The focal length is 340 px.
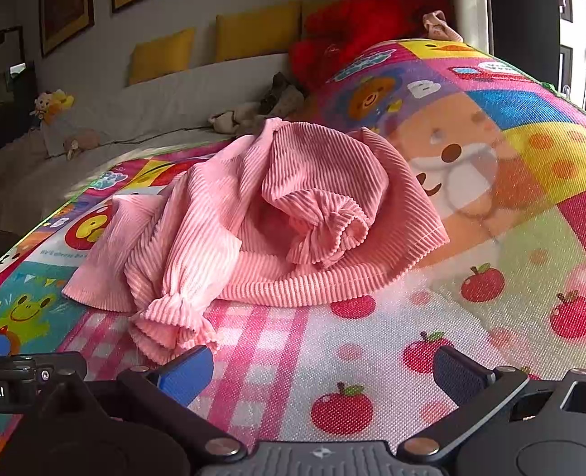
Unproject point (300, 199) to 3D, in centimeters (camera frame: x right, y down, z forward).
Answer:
(0.5, -3.0, 26.2)

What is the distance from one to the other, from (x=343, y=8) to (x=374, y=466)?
1.183m

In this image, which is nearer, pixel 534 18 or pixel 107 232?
pixel 107 232

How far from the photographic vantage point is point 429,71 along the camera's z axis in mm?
408

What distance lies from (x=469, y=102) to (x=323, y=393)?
0.316 metres

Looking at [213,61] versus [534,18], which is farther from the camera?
[213,61]

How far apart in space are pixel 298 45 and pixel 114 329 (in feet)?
3.799

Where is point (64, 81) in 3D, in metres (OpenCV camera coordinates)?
(-1.639, -1.145, 1.807)

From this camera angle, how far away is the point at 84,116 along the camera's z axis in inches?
63.44

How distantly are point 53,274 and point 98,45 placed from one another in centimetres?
204.2

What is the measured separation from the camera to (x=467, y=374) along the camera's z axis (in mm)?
91

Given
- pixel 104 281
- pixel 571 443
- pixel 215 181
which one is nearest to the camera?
pixel 571 443

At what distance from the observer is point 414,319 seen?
20.3 centimetres

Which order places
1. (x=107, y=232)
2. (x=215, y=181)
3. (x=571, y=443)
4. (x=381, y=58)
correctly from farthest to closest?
(x=381, y=58)
(x=215, y=181)
(x=107, y=232)
(x=571, y=443)

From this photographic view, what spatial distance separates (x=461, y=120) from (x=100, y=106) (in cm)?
187.6

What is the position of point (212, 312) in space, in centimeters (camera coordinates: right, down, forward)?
(-5.9, 5.3, 23.6)

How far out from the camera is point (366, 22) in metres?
0.849

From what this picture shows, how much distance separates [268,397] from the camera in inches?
6.62

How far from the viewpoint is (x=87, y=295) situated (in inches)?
10.11

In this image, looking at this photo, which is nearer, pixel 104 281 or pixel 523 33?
pixel 104 281

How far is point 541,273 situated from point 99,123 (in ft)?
6.478

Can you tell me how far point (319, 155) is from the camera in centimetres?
36.3

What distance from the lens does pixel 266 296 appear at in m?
0.232
